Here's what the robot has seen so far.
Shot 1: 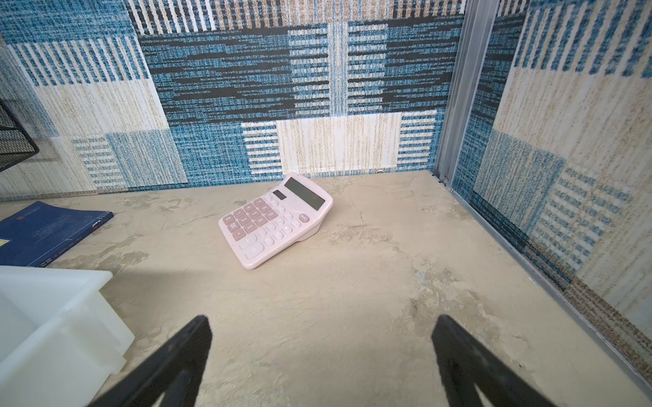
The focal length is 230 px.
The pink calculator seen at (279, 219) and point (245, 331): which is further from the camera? pink calculator seen at (279, 219)
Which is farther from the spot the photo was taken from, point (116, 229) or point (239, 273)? point (116, 229)
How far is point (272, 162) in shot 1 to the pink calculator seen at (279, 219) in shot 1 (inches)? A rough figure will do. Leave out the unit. 8
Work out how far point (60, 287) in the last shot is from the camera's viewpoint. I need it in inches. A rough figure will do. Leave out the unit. 7
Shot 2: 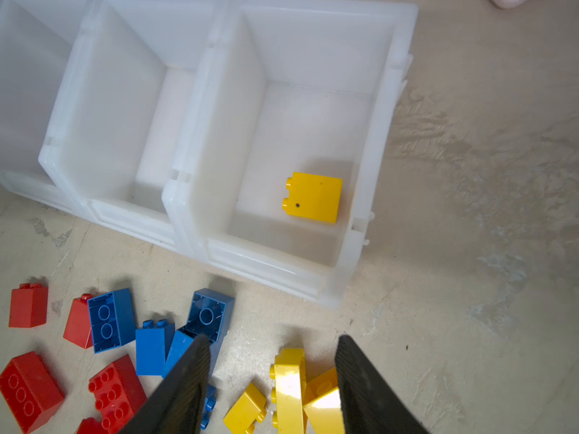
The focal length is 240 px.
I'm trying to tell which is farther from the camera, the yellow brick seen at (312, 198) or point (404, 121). point (404, 121)
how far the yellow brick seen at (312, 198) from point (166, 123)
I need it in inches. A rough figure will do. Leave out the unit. 7
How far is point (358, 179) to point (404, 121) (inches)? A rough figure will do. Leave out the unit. 4
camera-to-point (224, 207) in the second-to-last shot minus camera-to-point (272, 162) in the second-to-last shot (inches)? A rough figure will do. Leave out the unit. -3
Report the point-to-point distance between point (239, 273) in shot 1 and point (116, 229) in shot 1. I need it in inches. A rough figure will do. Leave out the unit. 10
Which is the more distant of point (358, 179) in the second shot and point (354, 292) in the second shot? point (354, 292) in the second shot
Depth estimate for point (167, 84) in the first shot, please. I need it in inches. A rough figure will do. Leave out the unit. 16
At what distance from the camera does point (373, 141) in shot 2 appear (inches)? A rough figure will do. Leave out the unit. 6
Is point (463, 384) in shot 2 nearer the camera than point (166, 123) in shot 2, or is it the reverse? point (463, 384) in shot 2
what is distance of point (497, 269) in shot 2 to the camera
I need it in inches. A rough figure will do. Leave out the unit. 8
